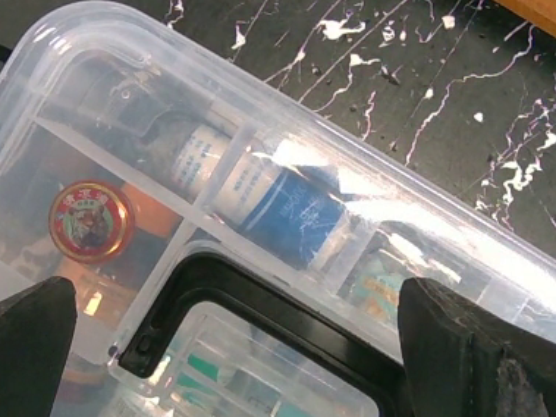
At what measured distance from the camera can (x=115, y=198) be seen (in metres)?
0.164

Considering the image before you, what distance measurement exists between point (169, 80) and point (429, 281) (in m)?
0.084

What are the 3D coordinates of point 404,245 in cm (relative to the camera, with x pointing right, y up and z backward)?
(3.3, -1.0, -15.3)

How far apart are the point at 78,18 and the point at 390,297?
0.364 ft

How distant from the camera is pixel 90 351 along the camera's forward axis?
15.7cm

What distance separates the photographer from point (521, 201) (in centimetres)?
28.4

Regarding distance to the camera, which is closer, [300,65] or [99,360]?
[99,360]

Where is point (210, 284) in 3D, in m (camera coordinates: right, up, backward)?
(-0.018, -0.020, -0.153)

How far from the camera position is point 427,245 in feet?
0.503

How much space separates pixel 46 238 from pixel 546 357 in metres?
0.136

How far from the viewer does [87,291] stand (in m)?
0.162

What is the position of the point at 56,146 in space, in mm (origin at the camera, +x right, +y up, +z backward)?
(-61, 17, -158)

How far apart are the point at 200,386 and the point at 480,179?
0.614 feet

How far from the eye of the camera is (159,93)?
153mm

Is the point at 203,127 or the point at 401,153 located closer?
the point at 203,127

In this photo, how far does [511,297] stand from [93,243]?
0.388 ft

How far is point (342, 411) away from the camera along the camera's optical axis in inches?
6.03

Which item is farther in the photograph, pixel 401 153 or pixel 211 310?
pixel 401 153

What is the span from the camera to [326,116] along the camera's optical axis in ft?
0.932

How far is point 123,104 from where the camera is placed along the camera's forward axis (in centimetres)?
15.3

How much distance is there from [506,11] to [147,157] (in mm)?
211
